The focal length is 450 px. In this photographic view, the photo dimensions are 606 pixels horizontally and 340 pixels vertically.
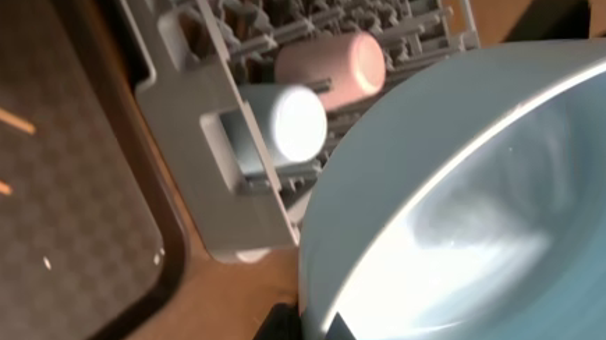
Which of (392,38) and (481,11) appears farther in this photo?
(481,11)

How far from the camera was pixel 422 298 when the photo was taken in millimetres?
143

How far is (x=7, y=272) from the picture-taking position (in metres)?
0.270

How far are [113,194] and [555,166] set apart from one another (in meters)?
0.286

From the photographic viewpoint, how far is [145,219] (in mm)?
343

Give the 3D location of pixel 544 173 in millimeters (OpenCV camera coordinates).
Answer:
(70, 1, 132)

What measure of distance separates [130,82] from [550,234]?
298mm

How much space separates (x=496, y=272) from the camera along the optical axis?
143mm

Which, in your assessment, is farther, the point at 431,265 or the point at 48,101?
the point at 48,101

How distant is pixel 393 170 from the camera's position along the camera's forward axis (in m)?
0.081

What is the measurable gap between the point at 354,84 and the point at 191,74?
146mm

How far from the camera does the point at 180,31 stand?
305 millimetres

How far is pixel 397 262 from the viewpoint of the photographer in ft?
0.445

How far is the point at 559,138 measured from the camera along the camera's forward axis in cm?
12.7

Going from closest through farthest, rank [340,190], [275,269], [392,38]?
[340,190], [275,269], [392,38]

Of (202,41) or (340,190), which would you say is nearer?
(340,190)

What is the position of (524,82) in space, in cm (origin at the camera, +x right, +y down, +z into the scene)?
(3.5, -1.4, 7.2)

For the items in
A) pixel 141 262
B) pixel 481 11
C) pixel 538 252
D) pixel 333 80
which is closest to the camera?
pixel 538 252

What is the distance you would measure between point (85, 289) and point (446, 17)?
0.585m

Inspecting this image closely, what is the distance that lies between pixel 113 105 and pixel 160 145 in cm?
4.6

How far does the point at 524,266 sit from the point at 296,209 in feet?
0.988

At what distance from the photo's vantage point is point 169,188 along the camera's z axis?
34.8 centimetres

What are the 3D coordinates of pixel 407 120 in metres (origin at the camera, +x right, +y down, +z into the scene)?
(0.021, -0.010, 0.090)
